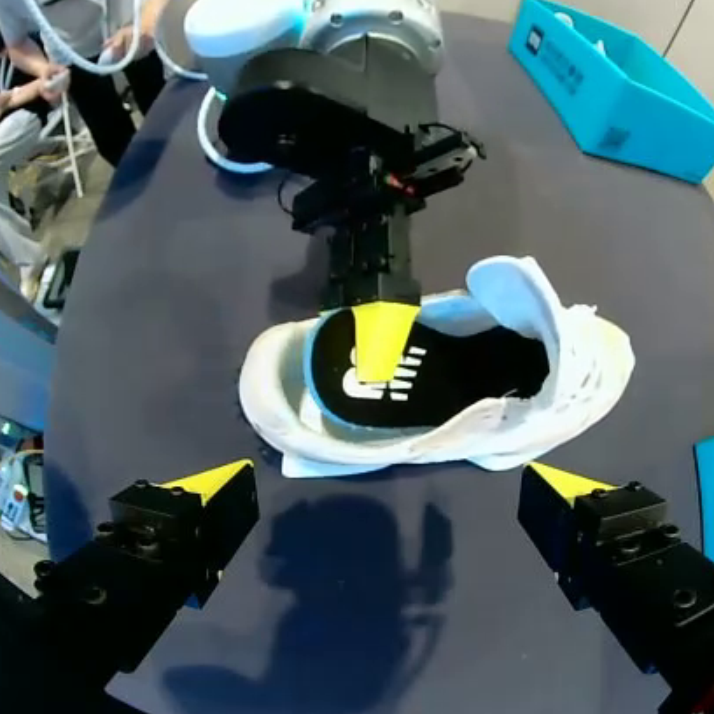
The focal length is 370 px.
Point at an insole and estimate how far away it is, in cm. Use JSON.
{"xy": [448, 371], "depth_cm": 18.6}
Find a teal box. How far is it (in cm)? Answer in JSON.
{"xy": [629, 109], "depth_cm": 34.1}
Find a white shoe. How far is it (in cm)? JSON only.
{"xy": [569, 412], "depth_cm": 22.0}
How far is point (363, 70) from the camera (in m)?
0.144
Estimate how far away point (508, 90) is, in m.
0.475
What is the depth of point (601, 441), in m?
0.273
